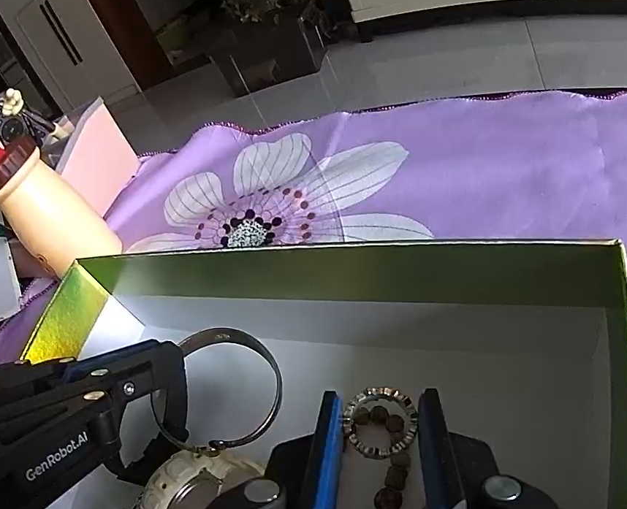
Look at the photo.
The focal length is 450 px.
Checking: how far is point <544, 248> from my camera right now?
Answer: 12.8 cm
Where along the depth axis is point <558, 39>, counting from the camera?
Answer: 120.7 cm
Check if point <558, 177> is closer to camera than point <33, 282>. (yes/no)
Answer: yes
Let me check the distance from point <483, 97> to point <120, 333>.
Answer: 31.7 cm
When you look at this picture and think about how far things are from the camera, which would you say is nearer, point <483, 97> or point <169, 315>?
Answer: point <169, 315>
